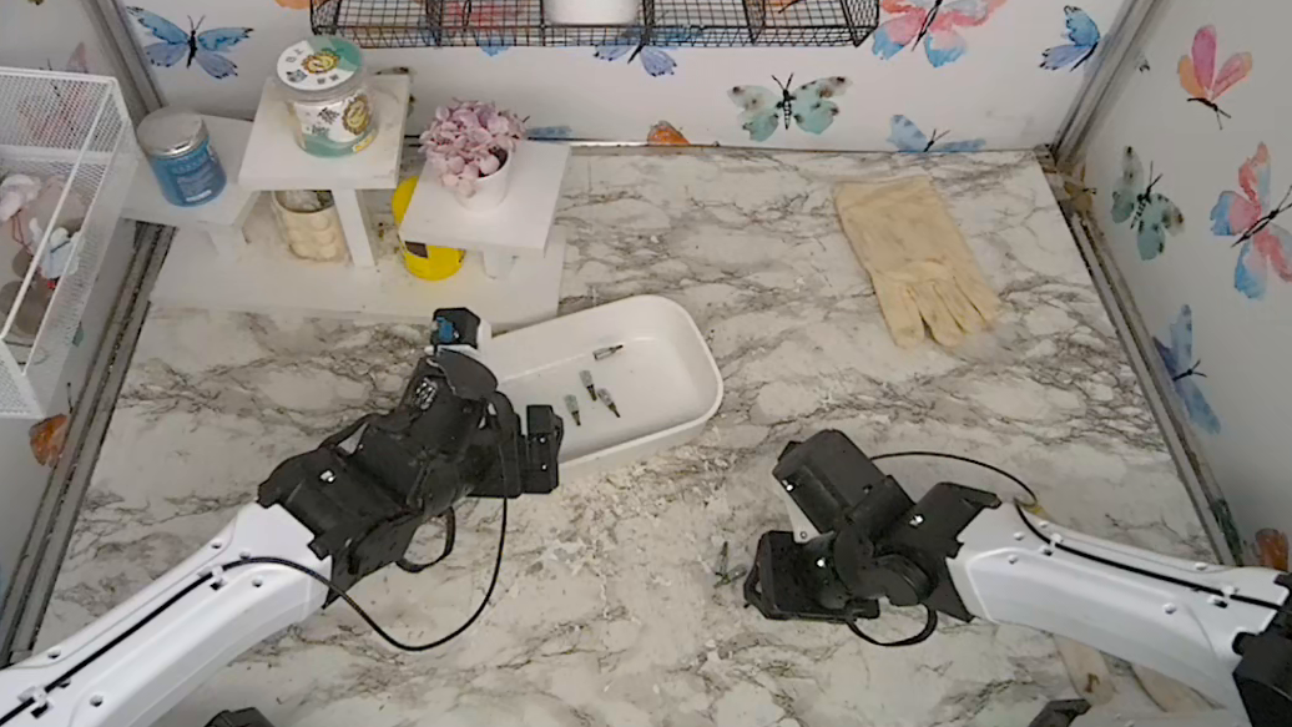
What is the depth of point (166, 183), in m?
0.939
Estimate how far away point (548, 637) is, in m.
0.851
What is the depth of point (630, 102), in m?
1.216
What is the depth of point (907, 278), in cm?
109.4
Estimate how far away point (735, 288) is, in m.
1.103
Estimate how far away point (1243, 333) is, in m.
1.020
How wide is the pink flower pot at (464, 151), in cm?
8.9
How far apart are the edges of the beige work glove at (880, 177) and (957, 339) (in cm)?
24.0
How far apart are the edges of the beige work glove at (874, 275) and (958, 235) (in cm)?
12.7
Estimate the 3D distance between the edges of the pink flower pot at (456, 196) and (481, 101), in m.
0.093
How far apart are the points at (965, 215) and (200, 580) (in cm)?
97.6
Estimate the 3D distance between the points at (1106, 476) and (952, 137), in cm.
47.5
